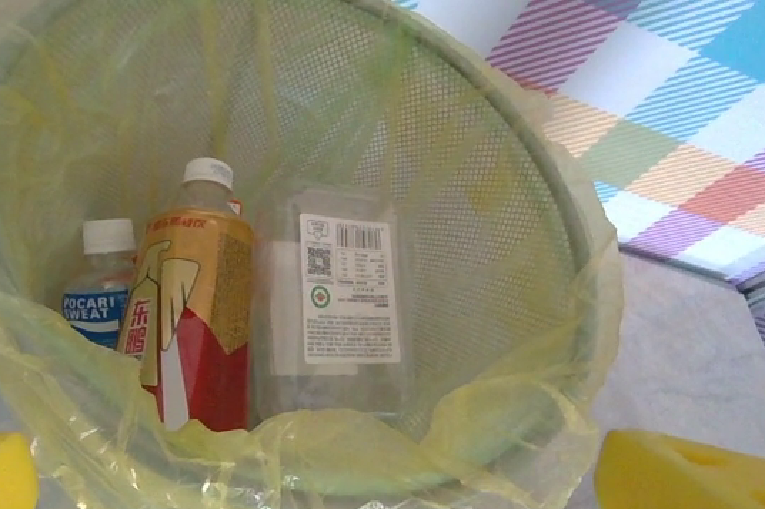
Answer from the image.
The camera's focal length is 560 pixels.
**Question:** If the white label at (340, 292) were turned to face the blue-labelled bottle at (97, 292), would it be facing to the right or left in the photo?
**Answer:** Left.

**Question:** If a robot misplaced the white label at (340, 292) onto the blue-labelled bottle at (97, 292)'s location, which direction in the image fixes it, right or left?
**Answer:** Right.

